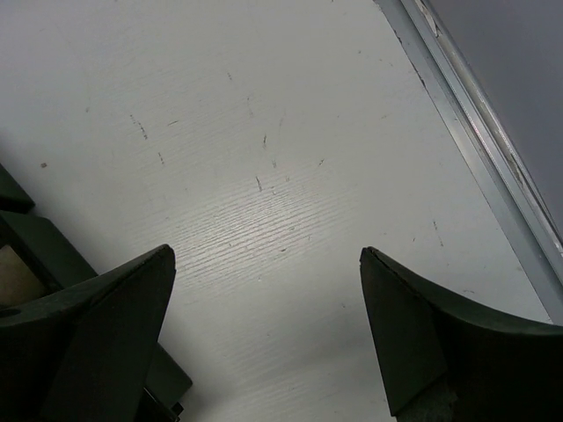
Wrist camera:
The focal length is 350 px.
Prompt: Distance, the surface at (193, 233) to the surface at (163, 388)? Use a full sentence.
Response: Measured point to point, the surface at (193, 233) and the surface at (163, 388) are 13.6 cm apart.

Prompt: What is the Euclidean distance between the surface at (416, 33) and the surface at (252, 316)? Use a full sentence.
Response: The vector from the surface at (416, 33) to the surface at (252, 316) has a length of 34.0 cm.

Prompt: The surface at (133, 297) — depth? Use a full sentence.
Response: Measured from the camera, the surface at (133, 297) is 10.6 cm away.

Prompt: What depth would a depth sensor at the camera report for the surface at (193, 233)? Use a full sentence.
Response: From the viewpoint of this photo, the surface at (193, 233) is 33.4 cm away.

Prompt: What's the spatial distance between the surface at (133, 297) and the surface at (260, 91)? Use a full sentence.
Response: The actual distance between the surface at (133, 297) and the surface at (260, 91) is close to 28.7 cm.

